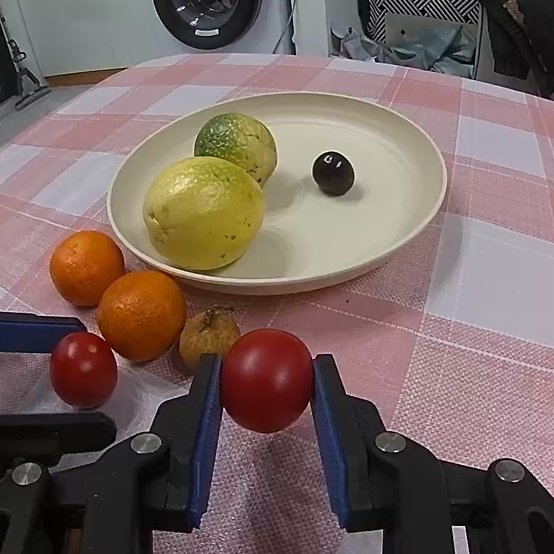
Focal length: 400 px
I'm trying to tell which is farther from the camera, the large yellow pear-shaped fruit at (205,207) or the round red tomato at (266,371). Farther: the large yellow pear-shaped fruit
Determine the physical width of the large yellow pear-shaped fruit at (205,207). Something like 5.2 centimeters.
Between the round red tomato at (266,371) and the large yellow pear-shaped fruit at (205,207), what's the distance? Roughly 8.3 centimeters in a straight line.
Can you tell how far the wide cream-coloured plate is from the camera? Looks like 20.4 centimeters.
